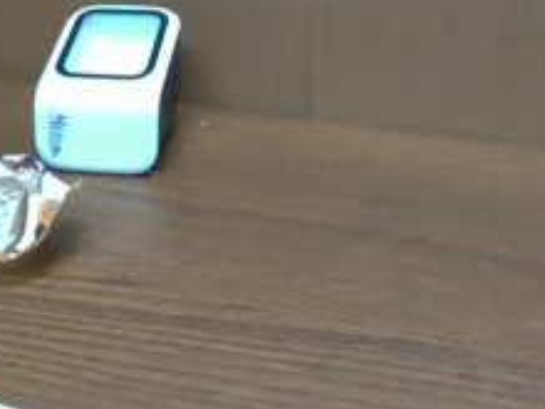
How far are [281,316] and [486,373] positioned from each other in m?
0.10

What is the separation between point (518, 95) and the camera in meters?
0.60

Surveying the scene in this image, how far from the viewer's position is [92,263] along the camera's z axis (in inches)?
18.22

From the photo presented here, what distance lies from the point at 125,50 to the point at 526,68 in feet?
0.94

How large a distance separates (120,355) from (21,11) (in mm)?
415

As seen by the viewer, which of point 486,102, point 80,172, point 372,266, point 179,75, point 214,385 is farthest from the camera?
point 179,75

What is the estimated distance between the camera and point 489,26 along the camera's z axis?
0.58 metres

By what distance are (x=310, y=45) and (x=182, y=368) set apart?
321 millimetres

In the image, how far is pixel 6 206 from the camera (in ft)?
1.48

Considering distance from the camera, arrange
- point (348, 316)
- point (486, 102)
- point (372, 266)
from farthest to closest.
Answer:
point (486, 102), point (372, 266), point (348, 316)

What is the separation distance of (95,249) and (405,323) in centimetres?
18.3

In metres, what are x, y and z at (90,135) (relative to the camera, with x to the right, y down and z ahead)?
(-0.126, -0.048, 0.543)

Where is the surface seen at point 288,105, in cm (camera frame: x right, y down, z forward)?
(1.2, -8.1, 65.6)

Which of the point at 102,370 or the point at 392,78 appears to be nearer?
the point at 102,370

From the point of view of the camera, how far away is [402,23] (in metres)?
0.60

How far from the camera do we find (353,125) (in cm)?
64.5

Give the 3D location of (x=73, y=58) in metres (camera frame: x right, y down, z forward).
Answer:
(-0.143, -0.105, 0.560)

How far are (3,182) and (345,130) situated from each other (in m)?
0.27

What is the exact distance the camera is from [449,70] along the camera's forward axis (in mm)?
604

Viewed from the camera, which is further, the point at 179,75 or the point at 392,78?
the point at 179,75

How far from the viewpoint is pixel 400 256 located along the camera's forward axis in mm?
478

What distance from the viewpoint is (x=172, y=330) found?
1.348 ft

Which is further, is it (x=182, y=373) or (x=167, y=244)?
(x=167, y=244)
